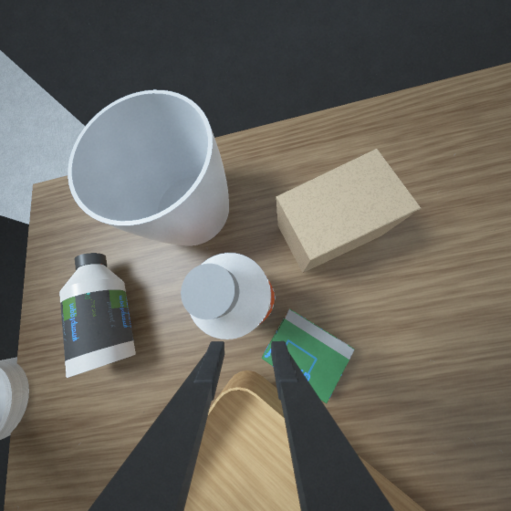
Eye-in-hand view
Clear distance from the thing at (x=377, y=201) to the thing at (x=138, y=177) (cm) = 5.4 cm
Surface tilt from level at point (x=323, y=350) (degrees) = 0°
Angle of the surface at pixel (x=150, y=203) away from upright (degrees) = 12°
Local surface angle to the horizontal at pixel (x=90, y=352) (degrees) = 25°
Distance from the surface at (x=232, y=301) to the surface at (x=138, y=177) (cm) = 22.3 cm
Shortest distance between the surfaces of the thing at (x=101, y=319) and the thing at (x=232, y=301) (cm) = 10.2 cm
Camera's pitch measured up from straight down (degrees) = 15°
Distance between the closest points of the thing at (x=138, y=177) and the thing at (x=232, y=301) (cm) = 4.4 cm
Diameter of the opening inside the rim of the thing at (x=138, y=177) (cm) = 12.1 cm
